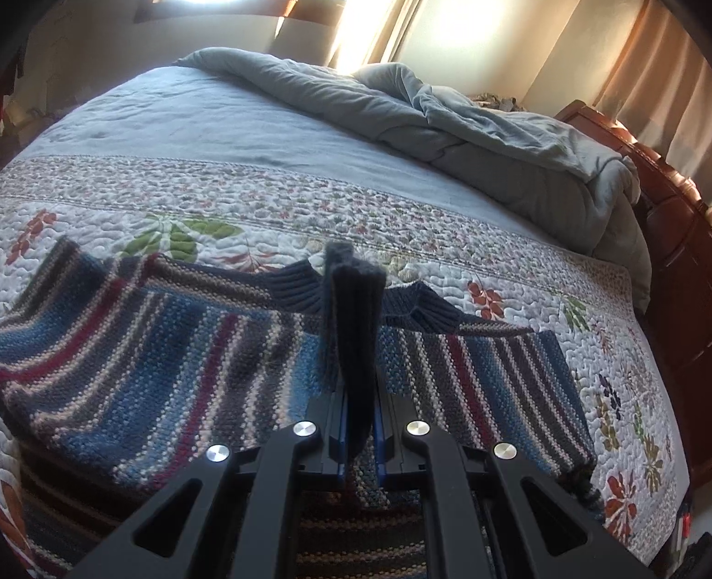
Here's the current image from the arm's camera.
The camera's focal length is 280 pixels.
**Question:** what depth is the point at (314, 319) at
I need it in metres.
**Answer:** 0.215 metres

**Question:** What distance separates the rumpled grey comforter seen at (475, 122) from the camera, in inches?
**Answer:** 23.7 inches

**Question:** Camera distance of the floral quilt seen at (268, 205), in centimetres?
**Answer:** 33.6 centimetres

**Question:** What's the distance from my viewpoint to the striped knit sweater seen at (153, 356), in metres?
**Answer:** 0.140 metres

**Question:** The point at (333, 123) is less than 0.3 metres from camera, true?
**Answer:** nope

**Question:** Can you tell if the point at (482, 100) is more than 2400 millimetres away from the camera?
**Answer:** nope

